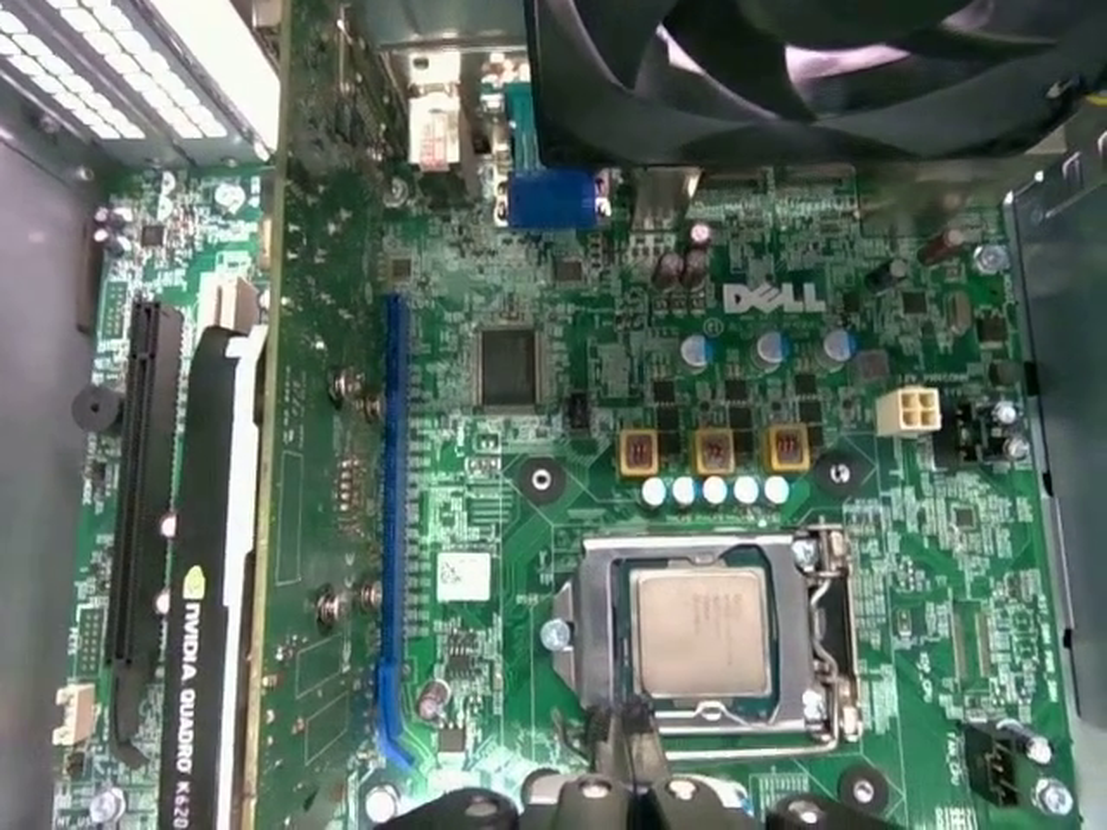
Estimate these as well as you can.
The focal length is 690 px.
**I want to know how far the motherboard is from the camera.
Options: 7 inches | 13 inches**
7 inches

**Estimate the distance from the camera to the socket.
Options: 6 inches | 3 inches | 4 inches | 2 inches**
6 inches

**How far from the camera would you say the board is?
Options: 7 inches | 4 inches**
7 inches

